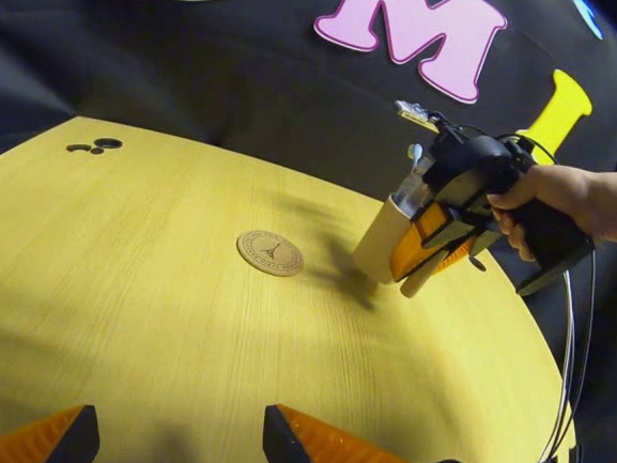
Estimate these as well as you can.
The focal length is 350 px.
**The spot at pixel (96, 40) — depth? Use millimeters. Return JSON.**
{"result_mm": 469}

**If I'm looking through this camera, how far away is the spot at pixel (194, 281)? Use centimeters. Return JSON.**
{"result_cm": 34.2}

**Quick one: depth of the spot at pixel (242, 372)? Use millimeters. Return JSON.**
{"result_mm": 271}

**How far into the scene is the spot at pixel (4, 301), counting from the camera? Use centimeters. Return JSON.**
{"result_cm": 20.1}

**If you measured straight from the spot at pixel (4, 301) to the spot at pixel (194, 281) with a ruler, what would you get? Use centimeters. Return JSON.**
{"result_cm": 19.5}

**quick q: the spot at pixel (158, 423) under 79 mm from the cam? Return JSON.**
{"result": false}

